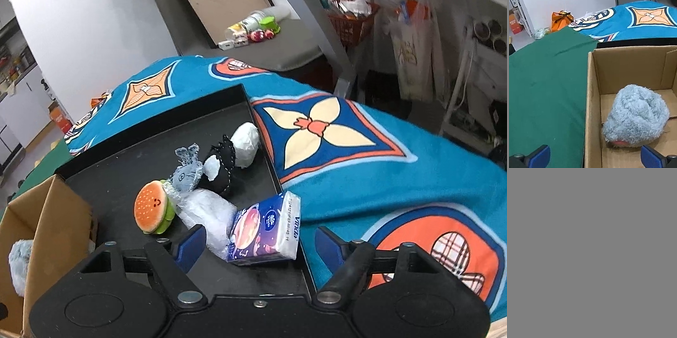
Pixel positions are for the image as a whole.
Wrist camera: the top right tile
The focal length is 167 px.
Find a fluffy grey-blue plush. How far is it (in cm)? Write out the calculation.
Location: (634, 116)
Edge pixels: (611, 108), (663, 130)
Size in the image = sqrt((663 - 611)**2 + (130 - 108)**2) = 56 px
Physical size ~ 7.5 cm
Depth = focal length * physical size / size in the image = 167 * 7.5 / 56 = 22.4 cm
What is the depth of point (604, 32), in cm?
50.4
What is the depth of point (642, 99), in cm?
21.8
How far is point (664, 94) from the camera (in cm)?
29.7
